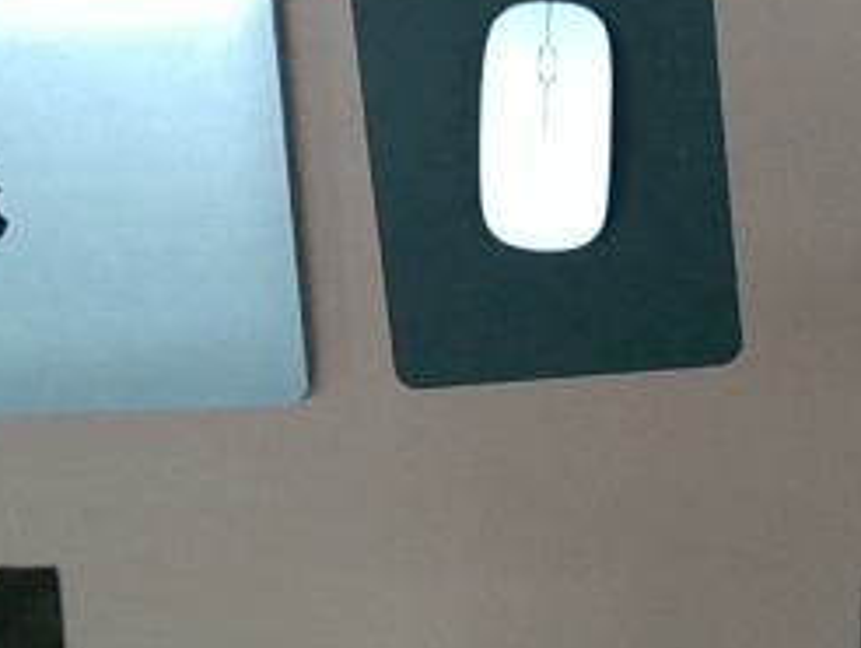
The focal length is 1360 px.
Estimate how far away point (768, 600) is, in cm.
65.2
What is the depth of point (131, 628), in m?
0.670
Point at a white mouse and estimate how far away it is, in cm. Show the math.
Location: (547, 61)
Opposite edges: (546, 1), (546, 250)
Span in the image = 250 - 1 = 249 px
Actual span: about 11.3 cm
Depth = focal length * actual span / span in the image = 1360 * 11.3 / 249 = 61.7 cm
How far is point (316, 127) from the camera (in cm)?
63.4
